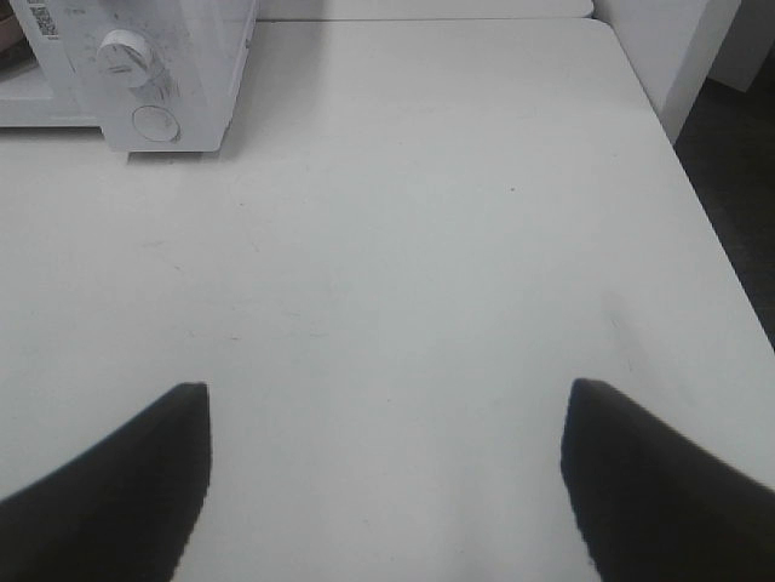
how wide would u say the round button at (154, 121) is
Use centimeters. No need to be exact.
Something like 4 centimetres.

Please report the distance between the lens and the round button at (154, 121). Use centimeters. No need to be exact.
I'd say 49 centimetres.

